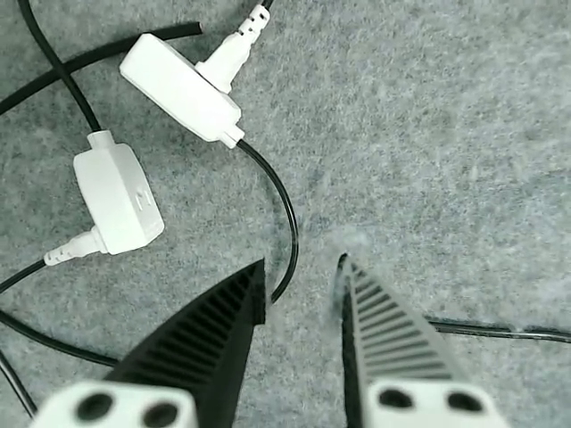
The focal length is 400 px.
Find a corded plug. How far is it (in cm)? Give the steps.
Pixel: (111, 180)
Edges: (87, 150), (106, 252)
Apparent size = √((106 - 87)² + (252 - 150)²) = 104 px
Physical size ≈ 4.7 cm
Distance = focal length · physical size / apparent size = 400 · 4.7 / 104 = 18.1 cm
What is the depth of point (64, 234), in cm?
21.7
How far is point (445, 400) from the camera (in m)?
0.073
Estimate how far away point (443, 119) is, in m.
0.181
